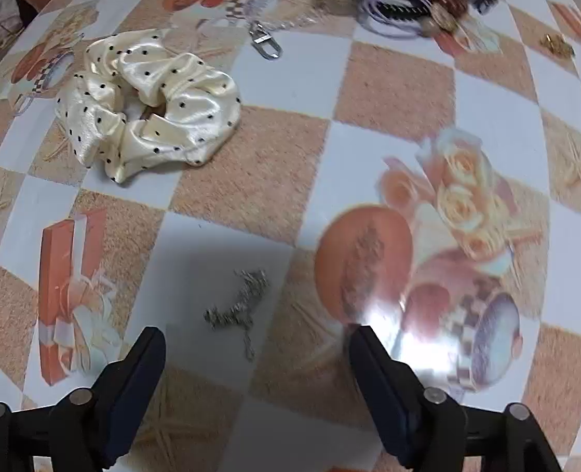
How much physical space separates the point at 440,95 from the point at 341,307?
127mm

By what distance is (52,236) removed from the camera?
0.491 ft

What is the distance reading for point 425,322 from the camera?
12.4cm

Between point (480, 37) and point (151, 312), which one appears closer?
point (151, 312)

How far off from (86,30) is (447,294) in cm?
33.8

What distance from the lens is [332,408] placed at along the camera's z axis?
0.388 ft

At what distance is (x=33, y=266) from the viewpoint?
0.479 feet

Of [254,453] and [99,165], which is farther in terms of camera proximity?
[99,165]

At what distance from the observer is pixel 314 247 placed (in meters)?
0.136

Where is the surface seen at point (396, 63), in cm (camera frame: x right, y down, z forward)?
(6.4, -10.1, 16.0)

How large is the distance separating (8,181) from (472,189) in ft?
0.981

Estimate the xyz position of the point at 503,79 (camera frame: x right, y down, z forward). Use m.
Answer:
(0.141, -0.102, 0.154)

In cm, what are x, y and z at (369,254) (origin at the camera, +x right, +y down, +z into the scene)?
(3.4, 0.8, 13.4)

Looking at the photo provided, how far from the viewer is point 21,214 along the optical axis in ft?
0.514

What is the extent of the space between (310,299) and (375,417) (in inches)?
2.27

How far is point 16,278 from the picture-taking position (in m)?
0.145

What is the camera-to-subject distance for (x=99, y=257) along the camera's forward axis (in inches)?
5.65

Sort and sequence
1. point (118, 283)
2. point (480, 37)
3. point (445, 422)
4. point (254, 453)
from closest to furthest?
point (445, 422)
point (254, 453)
point (118, 283)
point (480, 37)

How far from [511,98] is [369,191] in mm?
123

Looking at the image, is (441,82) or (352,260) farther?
(441,82)

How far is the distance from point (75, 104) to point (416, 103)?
171 millimetres

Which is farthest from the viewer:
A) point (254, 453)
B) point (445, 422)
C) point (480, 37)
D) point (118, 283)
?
point (480, 37)

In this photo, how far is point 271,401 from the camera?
0.121 meters
